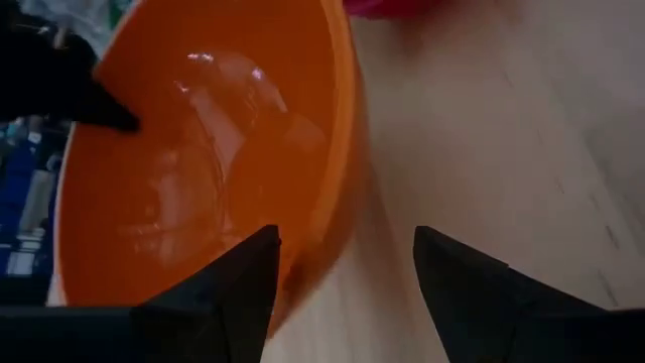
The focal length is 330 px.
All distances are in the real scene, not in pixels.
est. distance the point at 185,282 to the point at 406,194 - 16 centimetres
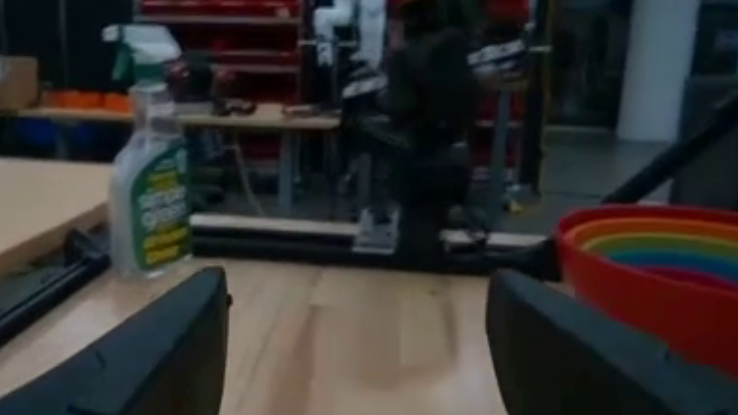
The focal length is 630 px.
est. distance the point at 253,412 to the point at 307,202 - 313 centimetres
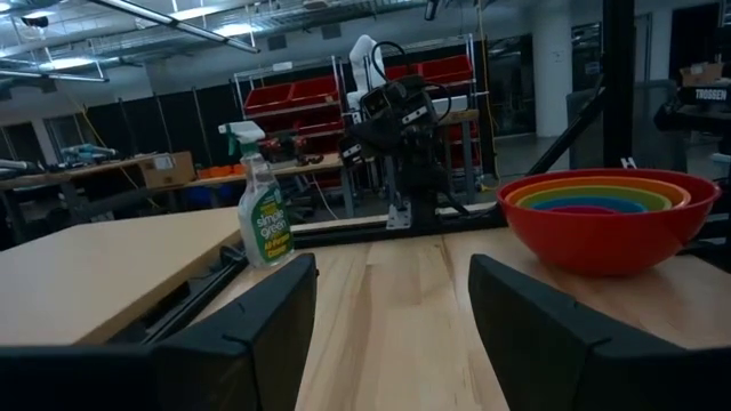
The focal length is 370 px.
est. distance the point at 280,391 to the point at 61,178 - 380 centimetres
